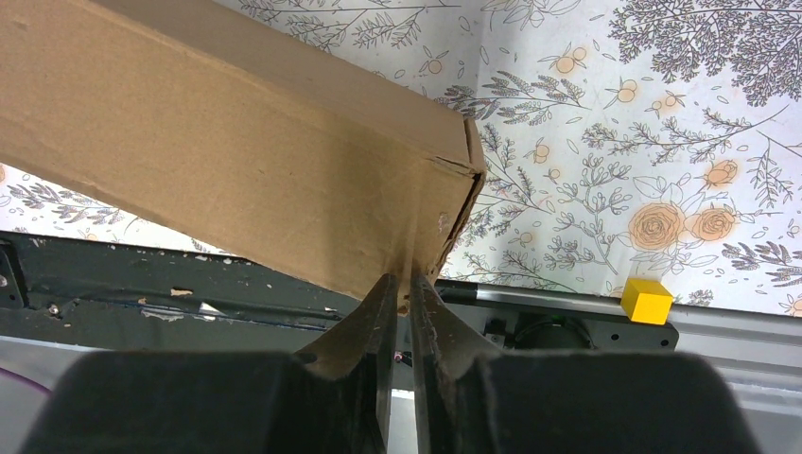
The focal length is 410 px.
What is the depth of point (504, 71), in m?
0.28
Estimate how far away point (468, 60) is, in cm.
28.5
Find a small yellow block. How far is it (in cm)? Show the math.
Location: (647, 300)
Opposite edges: (643, 323), (649, 281)
Size in pixels = sqrt((649 - 643)^2 + (323 - 281)^2) = 42 px
Actual size ≈ 3.4 cm
Distance from the camera = focal length * actual size / size in pixels = 410 * 3.4 / 42 = 33.2 cm
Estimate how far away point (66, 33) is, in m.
0.13
